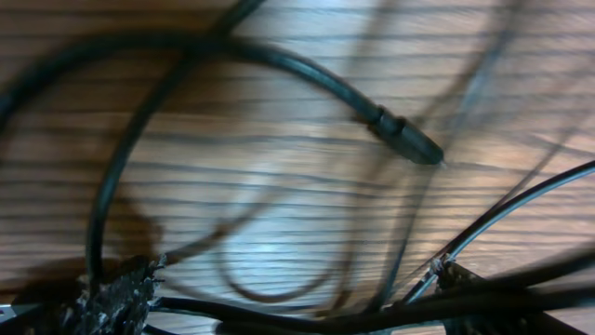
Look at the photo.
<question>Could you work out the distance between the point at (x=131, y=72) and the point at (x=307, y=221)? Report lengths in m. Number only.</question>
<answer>0.072</answer>
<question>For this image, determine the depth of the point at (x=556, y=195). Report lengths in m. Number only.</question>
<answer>0.133</answer>
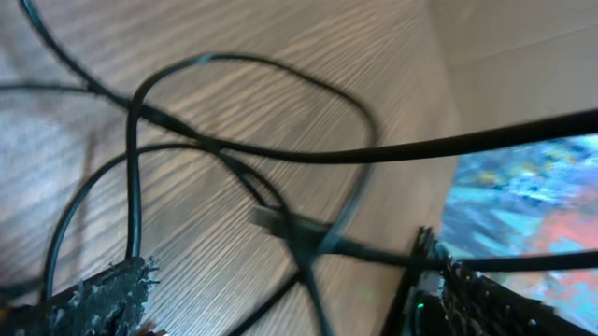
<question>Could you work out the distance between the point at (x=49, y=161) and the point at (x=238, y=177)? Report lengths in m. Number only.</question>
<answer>0.123</answer>
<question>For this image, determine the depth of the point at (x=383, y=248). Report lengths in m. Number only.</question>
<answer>0.422</answer>
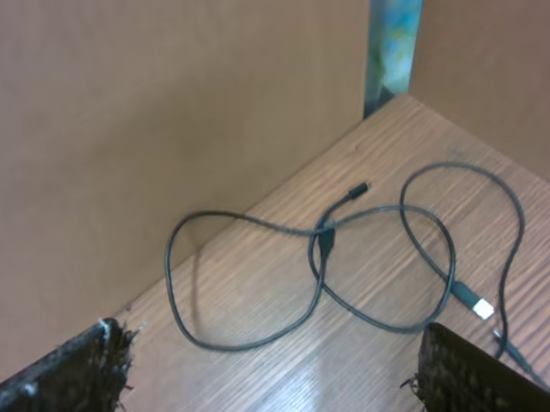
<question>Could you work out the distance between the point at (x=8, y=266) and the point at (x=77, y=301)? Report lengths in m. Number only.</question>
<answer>0.087</answer>
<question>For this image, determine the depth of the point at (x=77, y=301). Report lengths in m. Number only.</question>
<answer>0.354</answer>
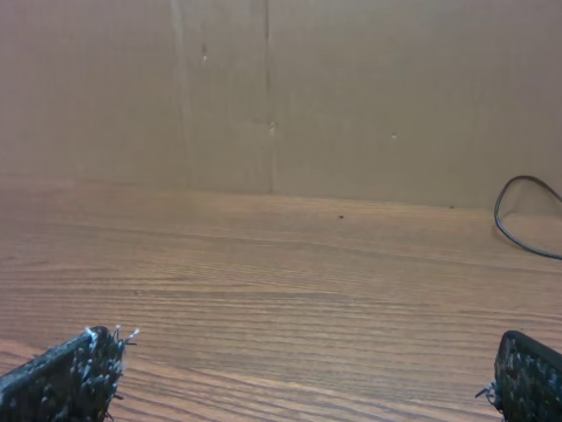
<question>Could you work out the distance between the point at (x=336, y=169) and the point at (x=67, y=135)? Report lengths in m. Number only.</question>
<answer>0.487</answer>
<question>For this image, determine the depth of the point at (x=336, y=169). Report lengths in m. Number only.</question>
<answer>0.611</answer>
